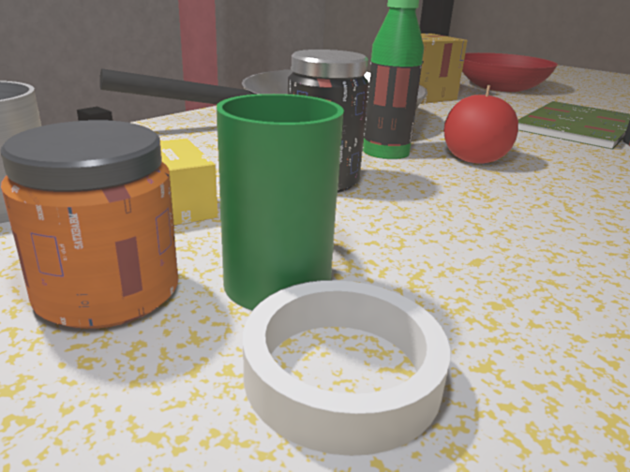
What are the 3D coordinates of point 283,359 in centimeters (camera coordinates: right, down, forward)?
(-1.6, 6.3, 26.3)

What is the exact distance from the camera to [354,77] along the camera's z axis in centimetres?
42.0

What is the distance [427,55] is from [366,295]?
592 mm

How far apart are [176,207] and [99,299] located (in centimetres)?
13.3

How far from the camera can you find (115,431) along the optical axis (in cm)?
21.7

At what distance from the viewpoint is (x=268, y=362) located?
0.737ft

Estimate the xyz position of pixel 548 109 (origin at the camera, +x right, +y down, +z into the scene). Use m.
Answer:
(0.341, -0.185, 0.759)

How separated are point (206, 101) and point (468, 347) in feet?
1.45

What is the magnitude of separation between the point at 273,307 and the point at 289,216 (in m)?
0.05

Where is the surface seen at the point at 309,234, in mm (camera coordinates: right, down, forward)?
(-3, -1, 280)

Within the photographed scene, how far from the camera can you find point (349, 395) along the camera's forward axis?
21.0cm

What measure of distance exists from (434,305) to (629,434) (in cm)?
11.5

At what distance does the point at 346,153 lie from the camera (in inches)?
17.46

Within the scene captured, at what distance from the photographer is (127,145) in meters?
0.26

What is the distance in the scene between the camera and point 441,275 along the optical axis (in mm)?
344

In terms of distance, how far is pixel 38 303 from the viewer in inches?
10.63

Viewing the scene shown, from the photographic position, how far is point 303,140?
0.25 metres

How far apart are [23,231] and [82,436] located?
0.339 feet
